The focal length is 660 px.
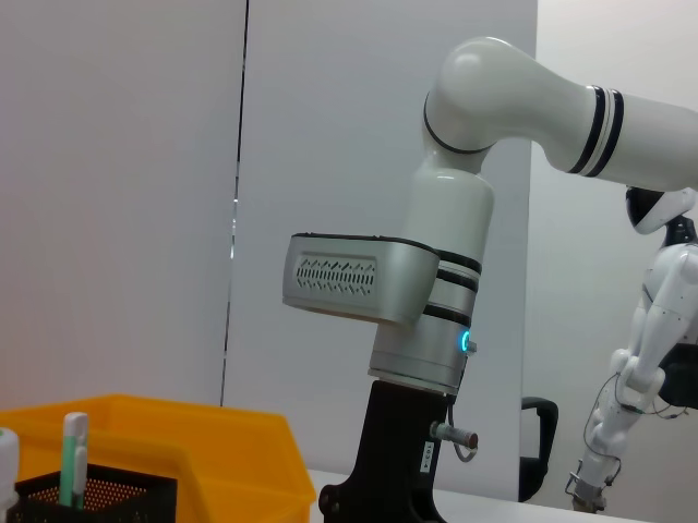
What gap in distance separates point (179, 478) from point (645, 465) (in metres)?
2.309

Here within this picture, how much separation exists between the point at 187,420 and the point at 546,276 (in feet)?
6.772

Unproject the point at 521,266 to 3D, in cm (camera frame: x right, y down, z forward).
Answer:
(21.6, 0.3, 80.0)

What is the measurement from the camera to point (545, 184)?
246.1cm

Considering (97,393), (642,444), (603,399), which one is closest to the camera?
(97,393)

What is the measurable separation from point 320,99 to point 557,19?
1.879 m

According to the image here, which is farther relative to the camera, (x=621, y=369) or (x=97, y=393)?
(x=621, y=369)

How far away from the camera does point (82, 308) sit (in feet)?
2.181

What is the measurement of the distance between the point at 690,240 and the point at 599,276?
0.530 metres

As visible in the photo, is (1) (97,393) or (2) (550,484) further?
(2) (550,484)

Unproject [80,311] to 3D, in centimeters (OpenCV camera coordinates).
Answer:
(-25.9, 4.7, 66.2)

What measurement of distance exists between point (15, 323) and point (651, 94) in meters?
2.279

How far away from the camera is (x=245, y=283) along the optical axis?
0.903 m

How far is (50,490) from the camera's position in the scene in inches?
15.28

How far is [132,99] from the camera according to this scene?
28.45 inches

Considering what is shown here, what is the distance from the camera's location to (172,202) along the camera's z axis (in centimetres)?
79.1

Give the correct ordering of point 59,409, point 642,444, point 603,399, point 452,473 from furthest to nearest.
point 642,444, point 603,399, point 452,473, point 59,409

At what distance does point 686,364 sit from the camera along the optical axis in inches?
68.37

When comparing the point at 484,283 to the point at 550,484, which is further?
the point at 550,484

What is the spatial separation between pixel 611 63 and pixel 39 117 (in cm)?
221.1

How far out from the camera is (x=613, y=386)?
1758 millimetres

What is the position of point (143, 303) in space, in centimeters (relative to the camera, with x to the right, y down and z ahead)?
(-22.3, 4.4, 74.8)

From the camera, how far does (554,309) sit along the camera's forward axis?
2421 millimetres
